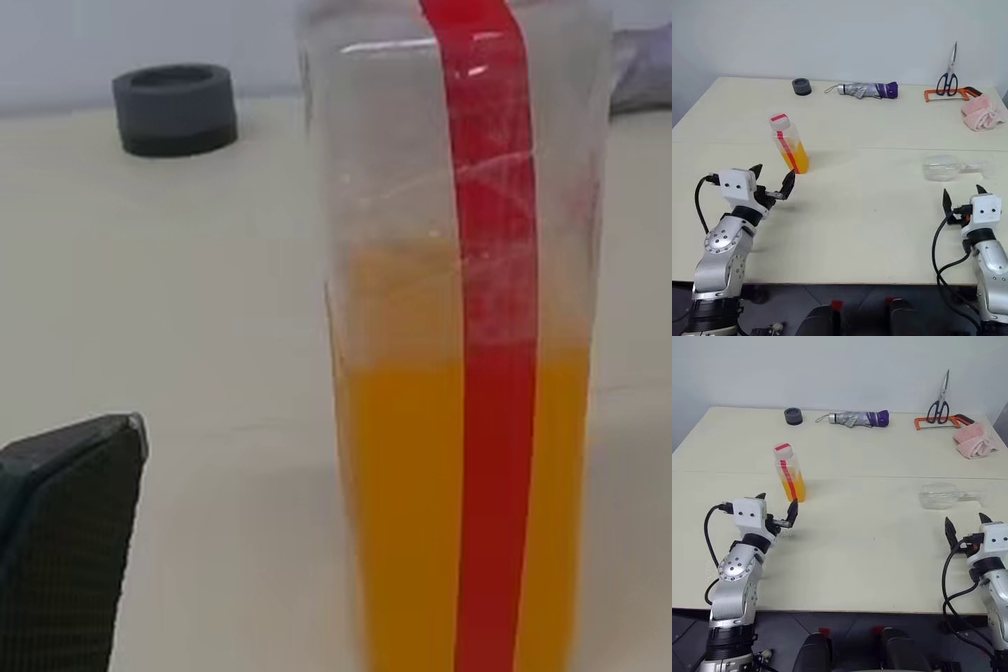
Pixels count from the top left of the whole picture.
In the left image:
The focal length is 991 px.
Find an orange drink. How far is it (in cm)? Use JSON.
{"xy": [452, 534], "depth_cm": 17.0}
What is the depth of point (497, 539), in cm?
17.1
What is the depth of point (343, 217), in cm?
14.5
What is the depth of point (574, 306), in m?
0.15
